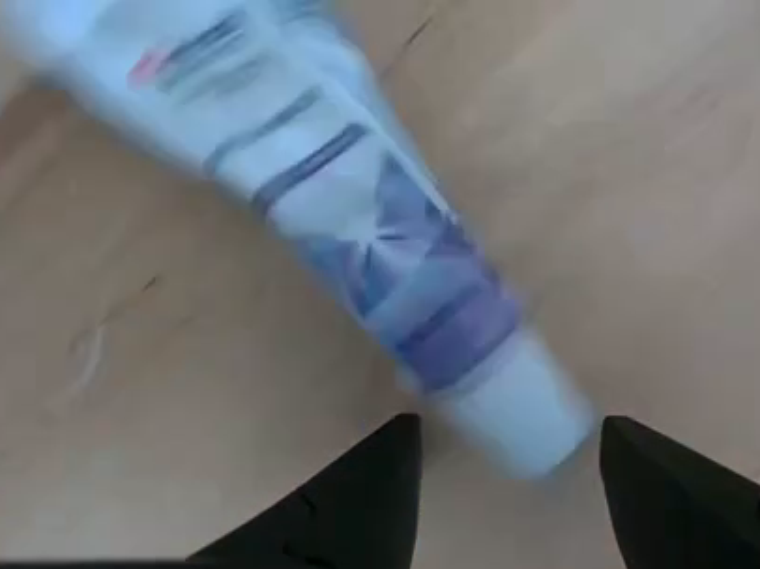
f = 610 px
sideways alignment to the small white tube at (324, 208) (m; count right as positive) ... -0.028
